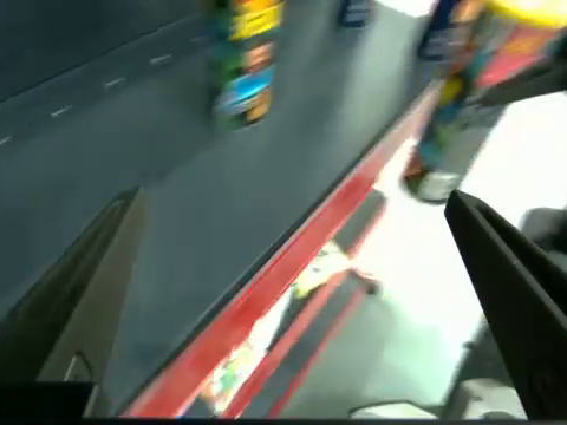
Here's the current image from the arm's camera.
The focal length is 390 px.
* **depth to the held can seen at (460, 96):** 37.8 cm.
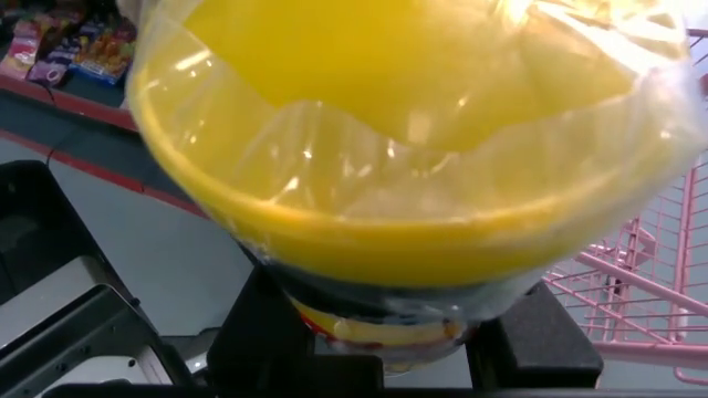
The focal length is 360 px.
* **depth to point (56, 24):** 94.3 cm.
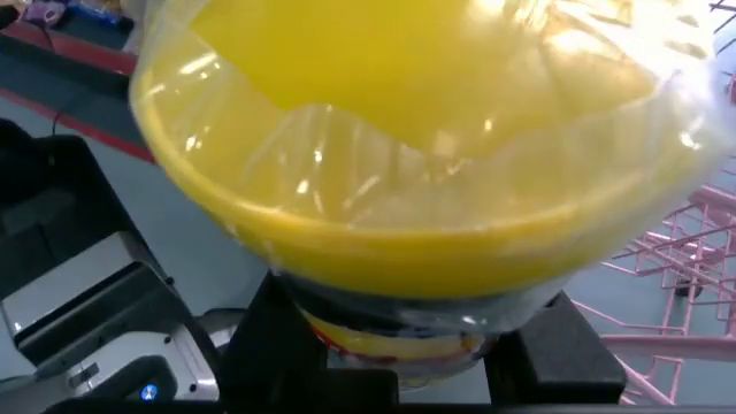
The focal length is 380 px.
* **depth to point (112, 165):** 122.8 cm.
